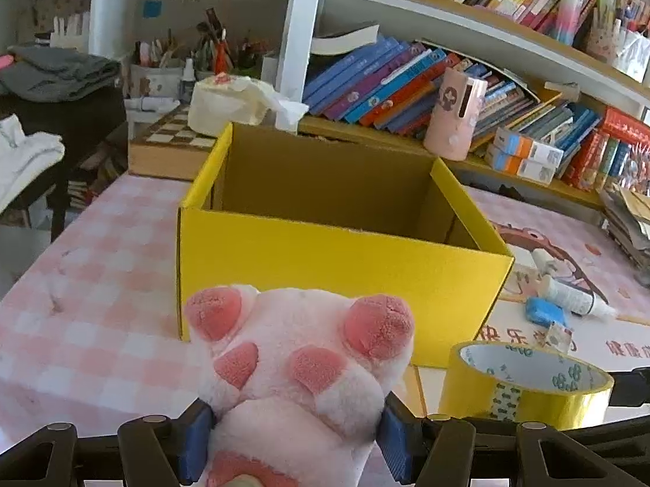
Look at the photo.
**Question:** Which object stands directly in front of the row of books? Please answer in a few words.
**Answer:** A pink cylindrical container

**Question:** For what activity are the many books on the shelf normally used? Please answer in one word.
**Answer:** Reading

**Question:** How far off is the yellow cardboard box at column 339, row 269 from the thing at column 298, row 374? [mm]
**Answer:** 182

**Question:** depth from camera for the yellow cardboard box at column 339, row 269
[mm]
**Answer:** 298

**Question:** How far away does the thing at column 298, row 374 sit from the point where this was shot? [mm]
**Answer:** 123

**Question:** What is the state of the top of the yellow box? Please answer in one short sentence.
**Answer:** The top of the yellow box is open.

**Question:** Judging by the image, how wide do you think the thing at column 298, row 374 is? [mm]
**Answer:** 15

